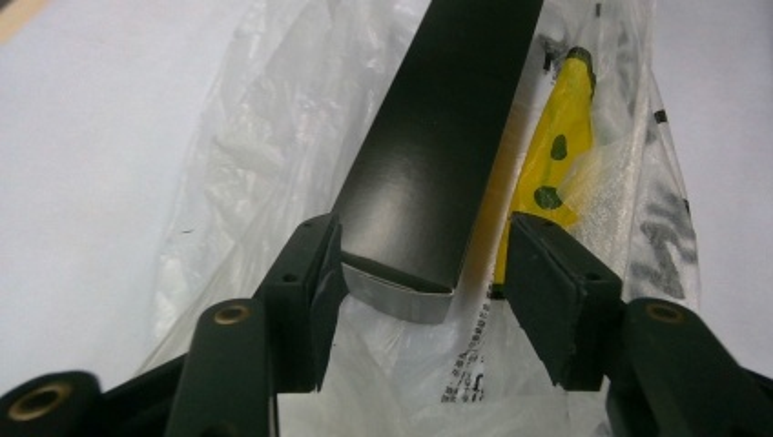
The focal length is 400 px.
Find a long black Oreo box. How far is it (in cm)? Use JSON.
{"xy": [409, 199], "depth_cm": 13.6}
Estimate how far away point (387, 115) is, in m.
0.150
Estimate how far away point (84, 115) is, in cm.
23.0
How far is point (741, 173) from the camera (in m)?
0.193
